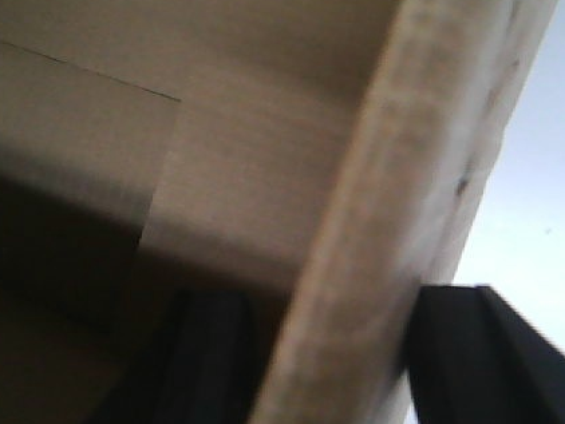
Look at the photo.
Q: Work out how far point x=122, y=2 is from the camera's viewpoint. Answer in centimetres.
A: 33.4 centimeters
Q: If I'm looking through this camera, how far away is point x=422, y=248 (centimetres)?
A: 9.0 centimeters
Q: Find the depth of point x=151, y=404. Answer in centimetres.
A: 8.6 centimeters
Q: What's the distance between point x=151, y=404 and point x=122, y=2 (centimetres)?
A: 28.8 centimeters
